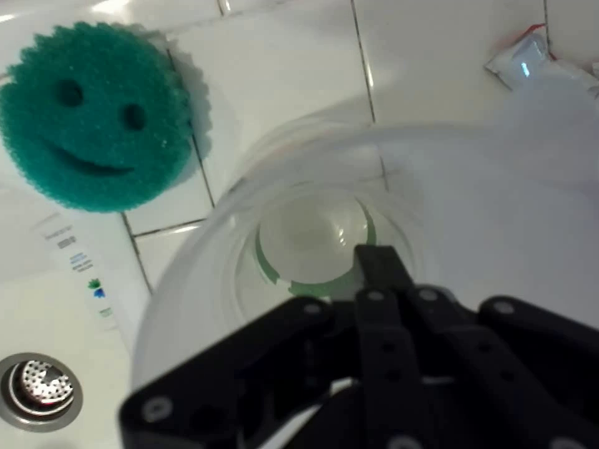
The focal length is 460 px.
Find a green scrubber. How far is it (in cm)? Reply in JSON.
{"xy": [92, 100], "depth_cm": 23.6}
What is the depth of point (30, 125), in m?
0.234
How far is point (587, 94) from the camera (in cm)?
27.5
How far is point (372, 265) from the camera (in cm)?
14.9
